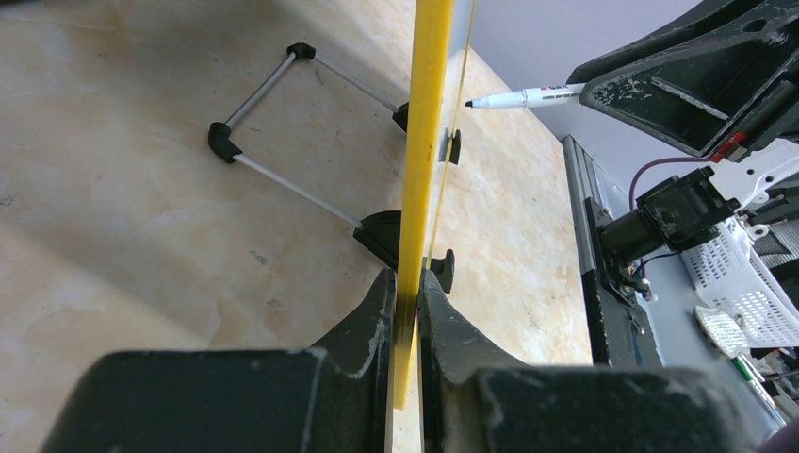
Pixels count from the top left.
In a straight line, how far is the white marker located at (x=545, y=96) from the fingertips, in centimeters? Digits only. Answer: 13.6
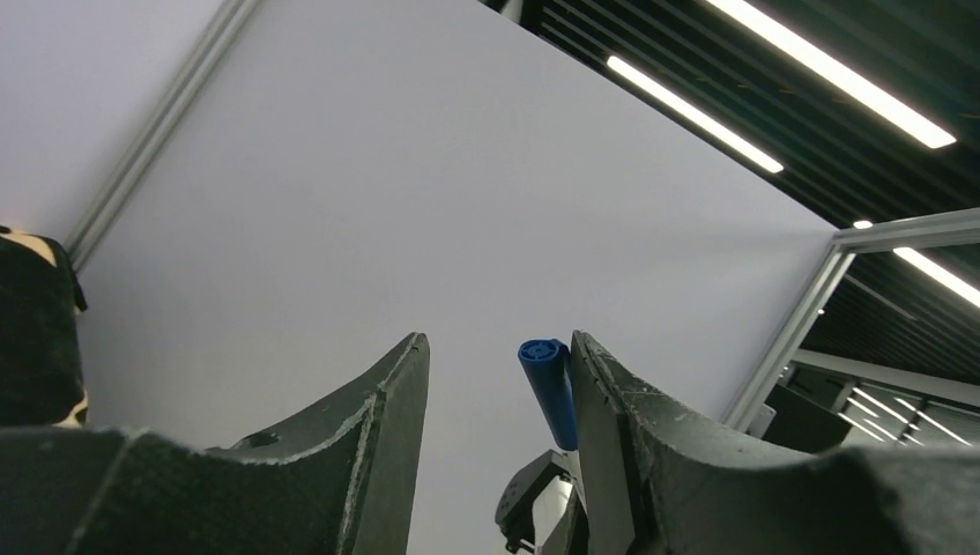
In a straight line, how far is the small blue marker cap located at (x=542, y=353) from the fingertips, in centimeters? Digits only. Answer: 1.4
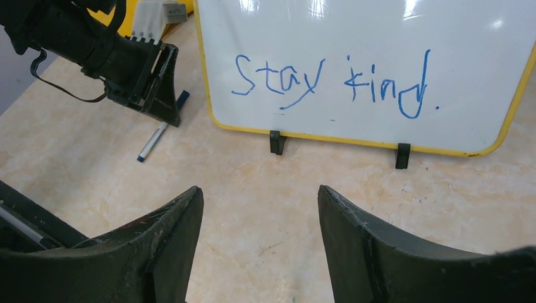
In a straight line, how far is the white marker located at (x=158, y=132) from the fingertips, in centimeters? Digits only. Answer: 33.8
